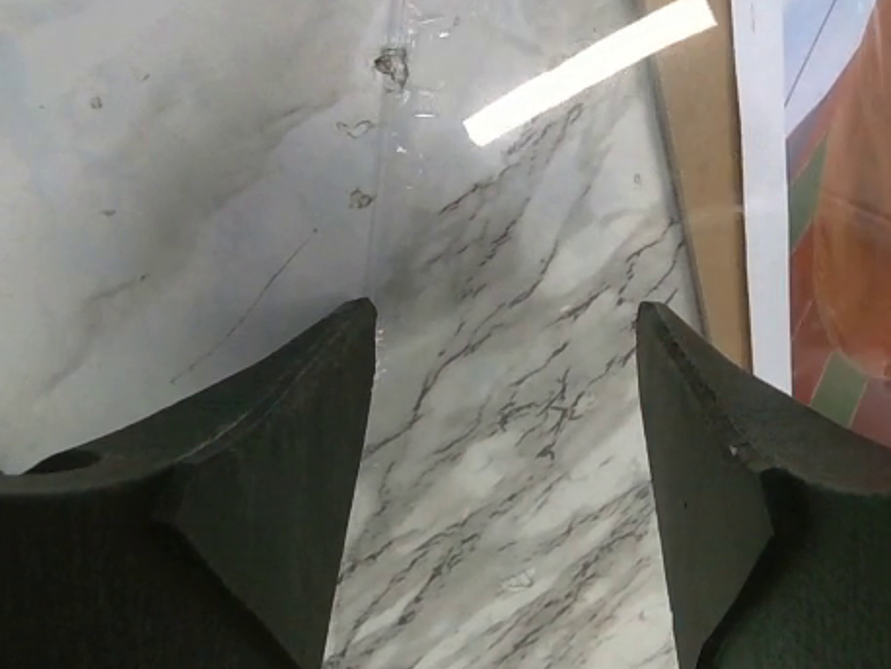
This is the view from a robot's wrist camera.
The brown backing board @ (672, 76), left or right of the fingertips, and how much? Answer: Right by 3.6 cm
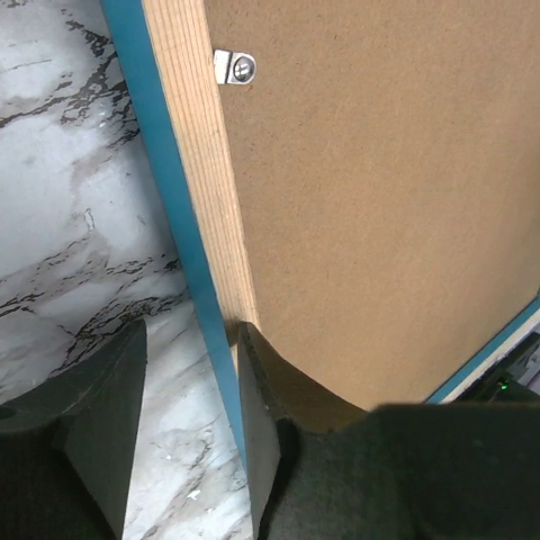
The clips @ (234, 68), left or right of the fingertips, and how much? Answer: Right by 1.3 cm
